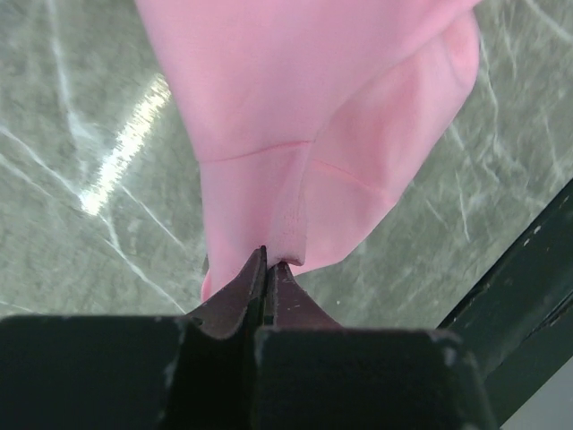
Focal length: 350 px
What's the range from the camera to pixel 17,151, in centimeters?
Roughly 17.3 cm

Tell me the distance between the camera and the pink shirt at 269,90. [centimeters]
Roughly 17.6 cm

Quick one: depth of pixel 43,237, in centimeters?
Roughly 18.9 cm

